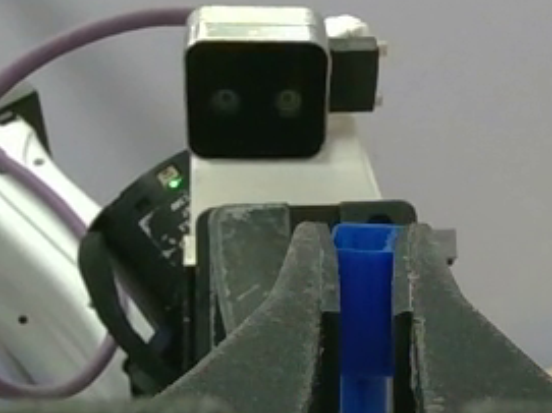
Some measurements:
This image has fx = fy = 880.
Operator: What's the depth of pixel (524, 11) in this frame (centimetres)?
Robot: 72.0 centimetres
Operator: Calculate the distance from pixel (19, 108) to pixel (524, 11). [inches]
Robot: 16.8 inches
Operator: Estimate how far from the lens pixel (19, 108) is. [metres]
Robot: 0.505 metres
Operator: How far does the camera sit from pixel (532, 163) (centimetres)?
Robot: 76.5 centimetres
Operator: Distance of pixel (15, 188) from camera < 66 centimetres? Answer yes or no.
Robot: yes
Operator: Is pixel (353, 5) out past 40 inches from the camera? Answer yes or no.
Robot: no
